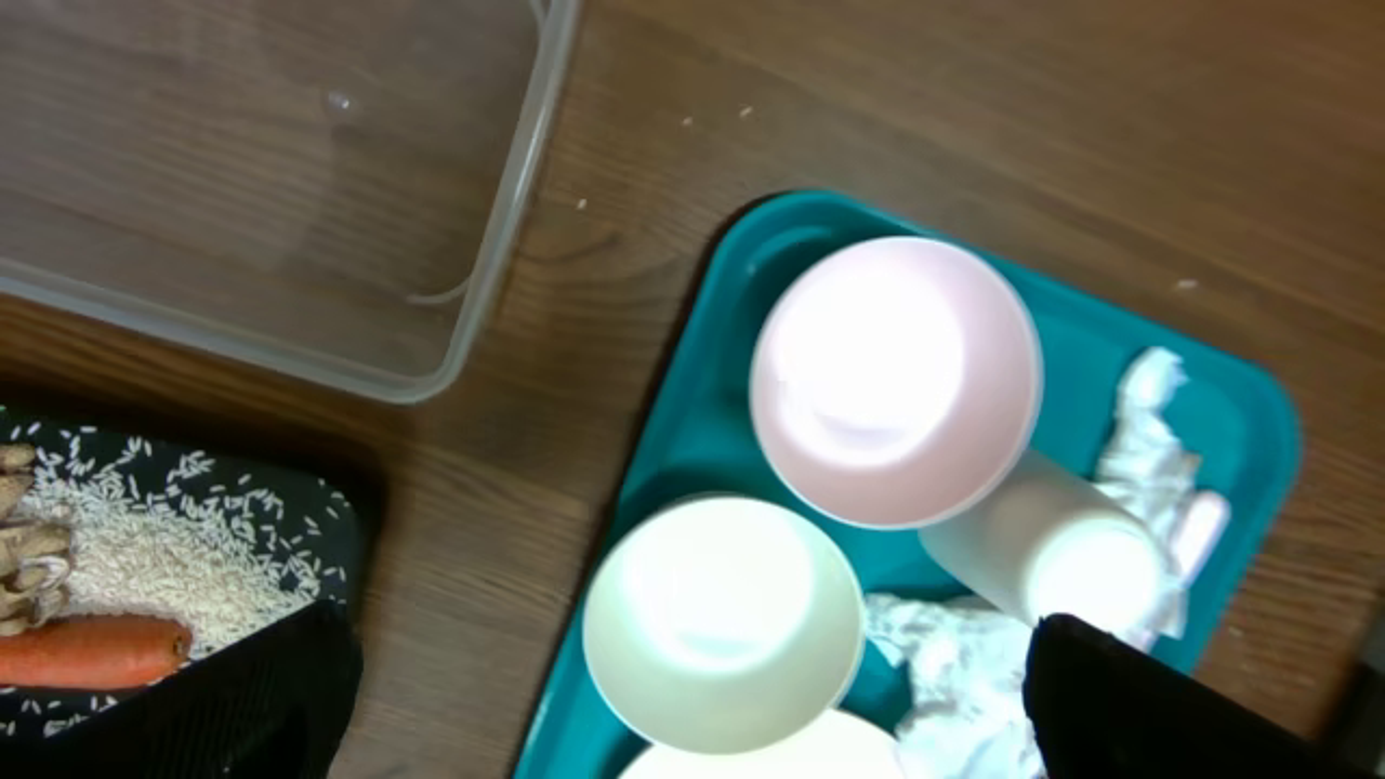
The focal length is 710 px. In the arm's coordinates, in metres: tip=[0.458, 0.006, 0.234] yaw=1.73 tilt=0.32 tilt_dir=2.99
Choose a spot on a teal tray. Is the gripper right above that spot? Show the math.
Teal tray: at (1228, 414)
Where the gripper would land: (642, 387)
Offset right in the picture: about 0.289 m
Offset up in the picture: about -0.012 m
Picture right, in the arm's axes = (cos(yaw), sin(yaw)) = (cos(1.73), sin(1.73)) = (-0.159, 0.987)
Picture up, in the arm's axes = (-sin(yaw), cos(yaw)) = (-0.987, -0.159)
Move = offset right * picture right + offset up * picture up = 0.289 * (-0.159, 0.987) + (-0.012) * (-0.987, -0.159) = (-0.034, 0.287) m
Target = tip + move = (0.458, 0.006) + (-0.034, 0.287) = (0.424, 0.293) m
Distance to move = sqrt((-0.034)^2 + 0.287^2) = 0.289 m
Lined up (within 0.02 m)? 0.289 >= 0.02, so no
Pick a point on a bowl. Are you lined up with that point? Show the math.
Bowl: at (723, 615)
Where the gripper would land: (642, 387)
Offset right in the picture: about 0.038 m
Offset up in the picture: about -0.107 m
Picture right, in the arm's axes = (cos(yaw), sin(yaw)) = (cos(1.73), sin(1.73)) = (-0.159, 0.987)
Picture up, in the arm's axes = (-sin(yaw), cos(yaw)) = (-0.987, -0.159)
Move = offset right * picture right + offset up * picture up = 0.038 * (-0.159, 0.987) + (-0.107) * (-0.987, -0.159) = (0.100, 0.055) m
Target = tip + move = (0.458, 0.006) + (0.100, 0.055) = (0.558, 0.061) m
Distance to move = sqrt(0.100^2 + 0.055^2) = 0.114 m
Lined up (within 0.02 m)? 0.114 >= 0.02, so no
